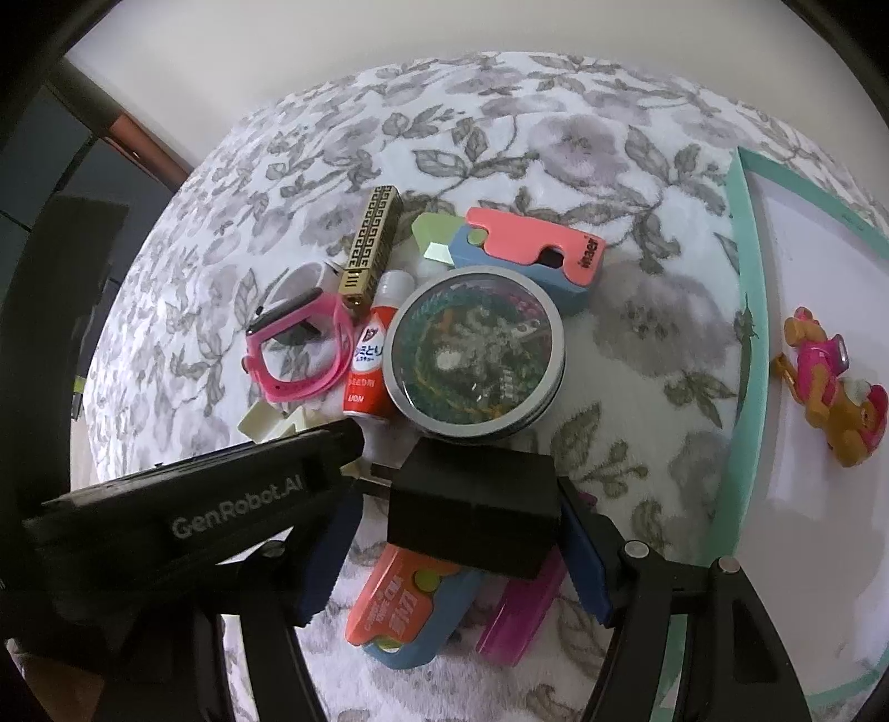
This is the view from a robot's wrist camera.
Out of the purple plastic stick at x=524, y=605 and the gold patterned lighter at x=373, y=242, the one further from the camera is the gold patterned lighter.
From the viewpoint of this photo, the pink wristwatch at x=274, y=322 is 14.0 centimetres away.
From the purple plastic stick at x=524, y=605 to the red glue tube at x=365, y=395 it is 11.0 centimetres.
